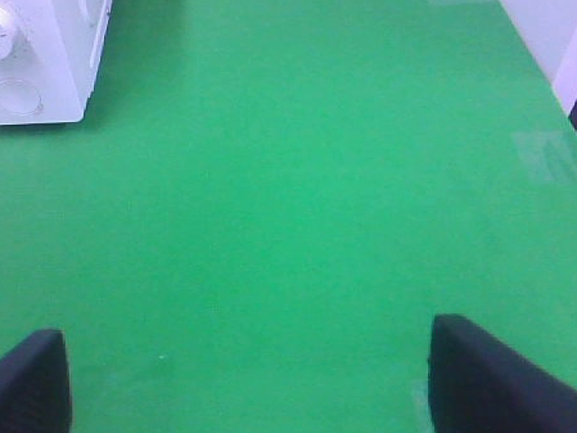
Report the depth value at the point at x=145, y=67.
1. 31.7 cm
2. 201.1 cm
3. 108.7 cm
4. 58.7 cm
4. 58.7 cm
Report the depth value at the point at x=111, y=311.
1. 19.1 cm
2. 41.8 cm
2. 41.8 cm
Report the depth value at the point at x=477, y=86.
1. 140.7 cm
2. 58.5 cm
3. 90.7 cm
2. 58.5 cm
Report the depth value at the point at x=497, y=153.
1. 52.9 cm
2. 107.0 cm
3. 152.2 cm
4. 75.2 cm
1. 52.9 cm
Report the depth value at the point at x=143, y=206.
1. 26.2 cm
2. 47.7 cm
2. 47.7 cm
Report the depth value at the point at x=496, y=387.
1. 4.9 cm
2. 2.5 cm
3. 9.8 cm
3. 9.8 cm
